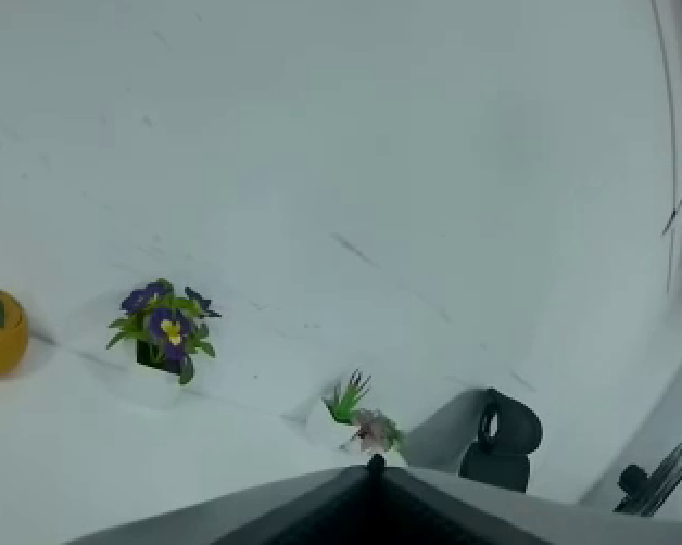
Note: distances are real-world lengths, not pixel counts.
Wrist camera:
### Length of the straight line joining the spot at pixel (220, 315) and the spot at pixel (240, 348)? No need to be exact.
0.07 meters.

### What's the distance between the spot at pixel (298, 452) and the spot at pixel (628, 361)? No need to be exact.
2.34 meters.

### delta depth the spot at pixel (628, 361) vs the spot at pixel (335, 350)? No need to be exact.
1.13 meters.

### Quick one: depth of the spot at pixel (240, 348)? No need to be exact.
0.47 meters.

